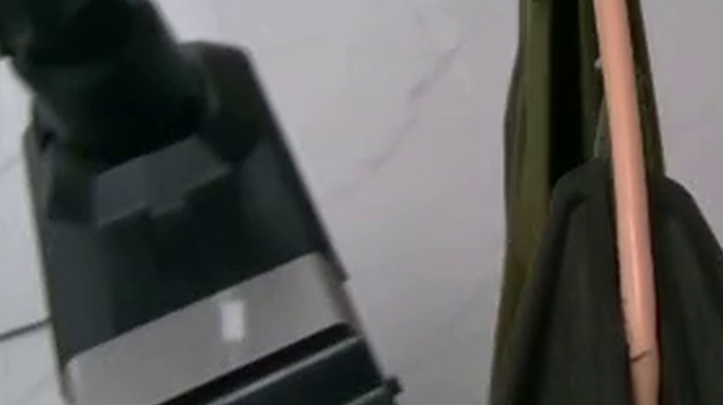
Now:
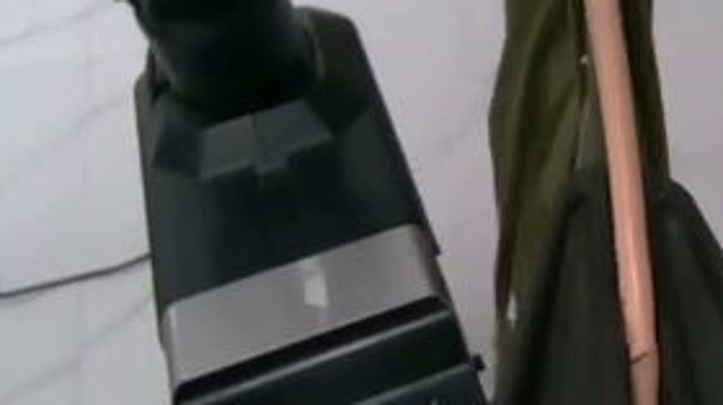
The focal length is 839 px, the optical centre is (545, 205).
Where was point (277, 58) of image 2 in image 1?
[166, 96]
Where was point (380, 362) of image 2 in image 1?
[293, 395]
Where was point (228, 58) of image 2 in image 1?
[114, 100]
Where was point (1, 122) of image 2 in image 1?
out of view
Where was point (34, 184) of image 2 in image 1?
out of view
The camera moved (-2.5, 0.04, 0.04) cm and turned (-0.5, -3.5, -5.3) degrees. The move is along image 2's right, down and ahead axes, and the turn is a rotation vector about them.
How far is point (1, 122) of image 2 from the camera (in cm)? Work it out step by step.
Same point in image 1: out of view, so can't triangulate
Depth by eye ≈ 142.1 cm
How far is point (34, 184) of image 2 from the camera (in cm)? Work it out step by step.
Same point in image 1: out of view, so can't triangulate
Depth by eye ≈ 132.7 cm
